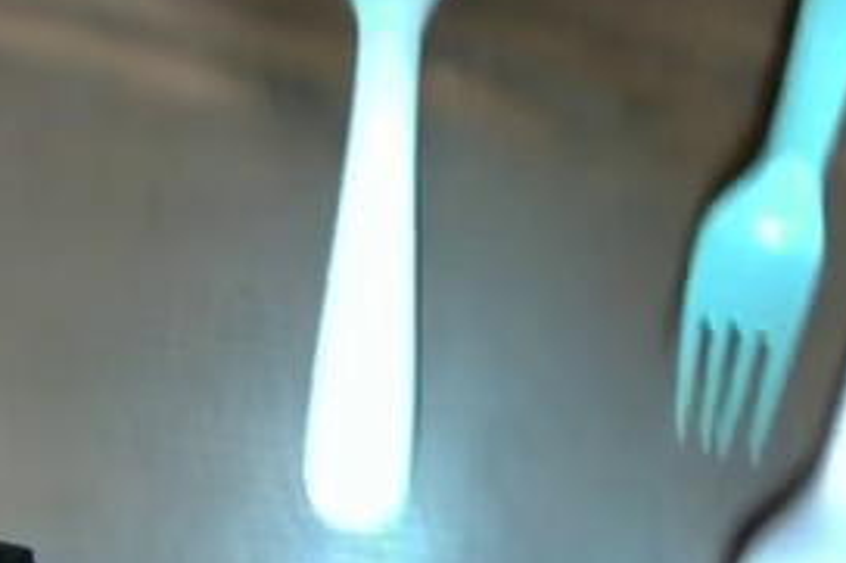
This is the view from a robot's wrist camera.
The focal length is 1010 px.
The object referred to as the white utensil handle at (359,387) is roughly 10.6 centimetres long.
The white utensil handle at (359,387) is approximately 1.8 centimetres in width.
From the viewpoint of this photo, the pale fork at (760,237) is 20.4 centimetres away.
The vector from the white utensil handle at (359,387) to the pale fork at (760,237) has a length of 8.7 centimetres.
